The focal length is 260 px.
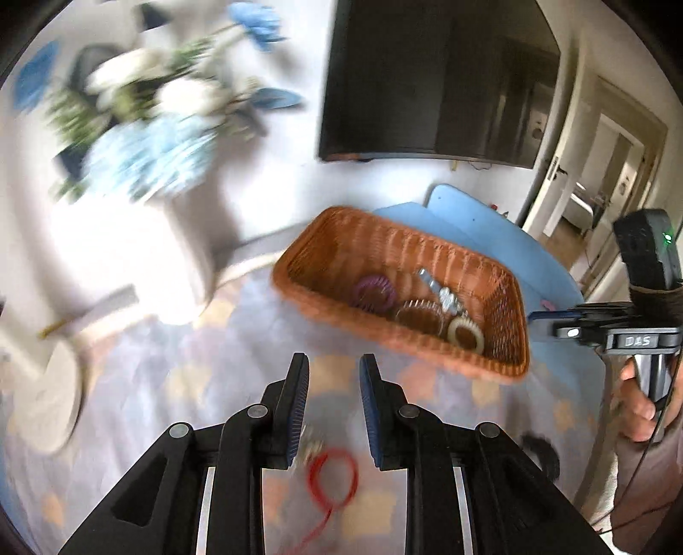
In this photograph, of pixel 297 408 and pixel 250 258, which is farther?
pixel 250 258

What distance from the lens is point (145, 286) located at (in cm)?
21.5

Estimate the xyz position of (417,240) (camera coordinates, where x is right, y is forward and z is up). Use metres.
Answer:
(0.114, 0.355, 0.072)

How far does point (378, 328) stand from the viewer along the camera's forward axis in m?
0.230

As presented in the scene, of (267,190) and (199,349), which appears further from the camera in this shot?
(267,190)

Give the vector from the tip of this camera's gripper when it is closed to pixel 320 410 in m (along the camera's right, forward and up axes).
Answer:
(-0.015, 0.101, -0.078)

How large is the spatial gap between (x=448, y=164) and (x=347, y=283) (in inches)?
18.70

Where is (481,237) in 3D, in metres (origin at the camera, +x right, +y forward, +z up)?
(0.308, 0.490, 0.115)

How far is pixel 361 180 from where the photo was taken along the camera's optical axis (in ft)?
1.458

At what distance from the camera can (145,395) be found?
0.668 ft

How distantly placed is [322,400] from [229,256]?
230 mm

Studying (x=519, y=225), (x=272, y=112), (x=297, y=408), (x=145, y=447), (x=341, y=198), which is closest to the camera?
(x=297, y=408)

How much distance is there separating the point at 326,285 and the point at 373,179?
25.9 centimetres

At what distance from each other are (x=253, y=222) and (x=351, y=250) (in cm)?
15.3

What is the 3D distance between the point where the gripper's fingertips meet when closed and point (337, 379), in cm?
13.7

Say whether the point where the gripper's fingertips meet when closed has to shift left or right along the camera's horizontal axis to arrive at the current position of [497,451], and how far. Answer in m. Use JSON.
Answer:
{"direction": "right", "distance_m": 0.046}

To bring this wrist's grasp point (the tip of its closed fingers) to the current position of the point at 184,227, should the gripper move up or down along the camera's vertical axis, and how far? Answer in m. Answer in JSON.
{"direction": "up", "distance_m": 0.096}

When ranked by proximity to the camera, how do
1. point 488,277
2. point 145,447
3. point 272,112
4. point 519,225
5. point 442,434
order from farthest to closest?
point 519,225 → point 488,277 → point 272,112 → point 145,447 → point 442,434

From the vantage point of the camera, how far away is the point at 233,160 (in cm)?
28.8

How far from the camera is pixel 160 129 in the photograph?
128 mm

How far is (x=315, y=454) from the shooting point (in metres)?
0.200

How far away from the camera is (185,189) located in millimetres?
169

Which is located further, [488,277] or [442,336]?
[488,277]

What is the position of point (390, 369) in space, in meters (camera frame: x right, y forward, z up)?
(0.059, 0.271, -0.084)

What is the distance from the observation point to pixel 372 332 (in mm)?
230

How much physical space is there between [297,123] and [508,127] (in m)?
0.496

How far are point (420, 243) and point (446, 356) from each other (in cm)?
18.7
